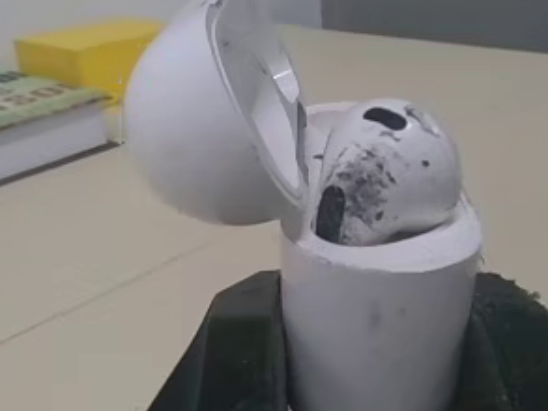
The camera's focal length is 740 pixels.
Question: What depth would a depth sensor at the camera report for the white earbud case @ (374, 329)?
A) 12.6 cm B) 22.9 cm C) 6.9 cm
Answer: C)

Question: Depth to the surface at (419, 148), please.
A) 7.1 cm B) 4.0 cm
Answer: A)

Question: I'd like the distance from the camera to the surface at (193, 43).
A) 20.4 cm B) 14.0 cm C) 9.6 cm D) 6.6 cm
Answer: D)

Question: What distance is the surface at (444, 174) from the camera at?
A) 3.6 cm B) 7.1 cm
Answer: B)

